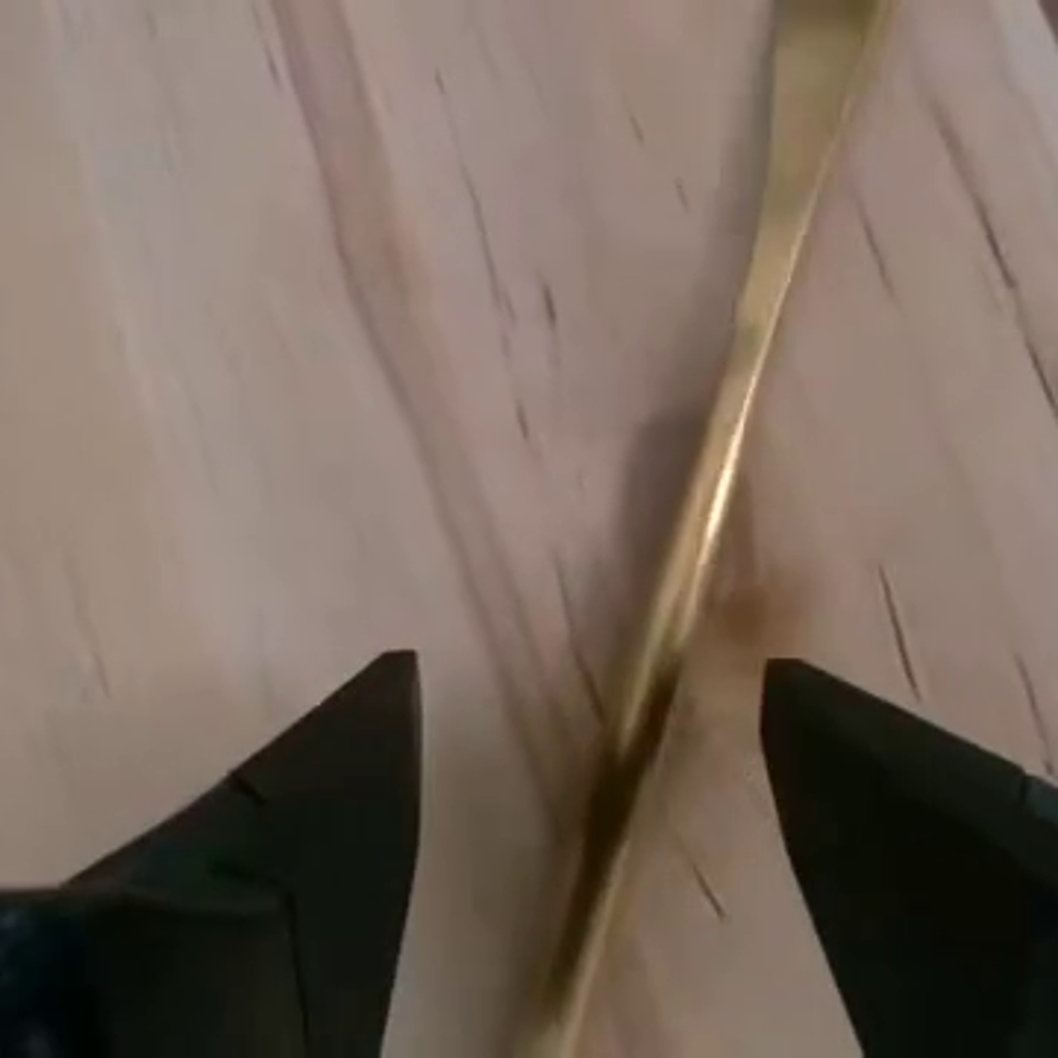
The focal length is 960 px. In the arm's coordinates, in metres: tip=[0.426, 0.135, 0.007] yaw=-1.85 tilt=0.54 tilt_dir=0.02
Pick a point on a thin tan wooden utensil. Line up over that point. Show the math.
Thin tan wooden utensil: pixel (730, 442)
Going straight down, the gripper lands at: (627, 687)
Gap right in the image ≈ 0.013 m
Gap up in the image ≈ 0.031 m
Image right, in the arm's axes = (cos(yaw), sin(yaw)) = (cos(-1.85), sin(-1.85)) = (-0.276, -0.961)
Image up, in the arm's axes = (-sin(yaw), cos(yaw)) = (0.961, -0.276)
Move = gap right × image right + gap up × image up = 0.013 × (-0.276, -0.961) + 0.031 × (0.961, -0.276) = (0.026, -0.021) m
Goal = tip + move = (0.426, 0.135) + (0.026, -0.021) = (0.452, 0.114) m
Distance to move = √(0.026² + (-0.021)²) = 0.033 m
Lined up before moving (within 0.02 m)? 0.033 ≥ 0.02, so no
